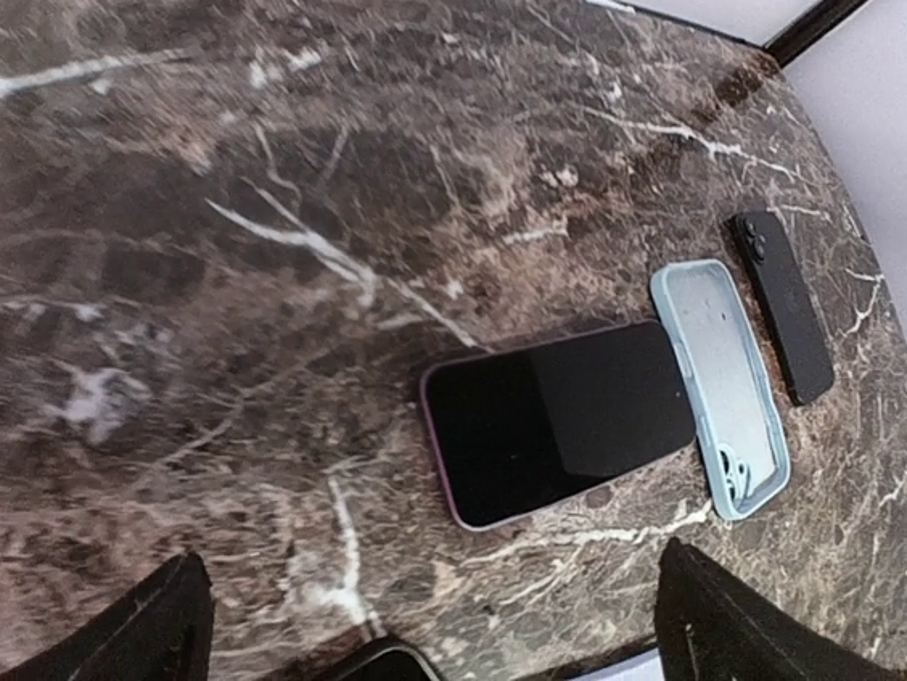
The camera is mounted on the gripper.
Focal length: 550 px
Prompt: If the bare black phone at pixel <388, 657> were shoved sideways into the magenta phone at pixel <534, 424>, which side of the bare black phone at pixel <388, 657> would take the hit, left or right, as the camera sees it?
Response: Right.

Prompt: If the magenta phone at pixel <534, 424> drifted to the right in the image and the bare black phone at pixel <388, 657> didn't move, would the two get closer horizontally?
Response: No.

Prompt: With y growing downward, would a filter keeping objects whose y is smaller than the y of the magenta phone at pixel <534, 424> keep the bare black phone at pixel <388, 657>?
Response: No.

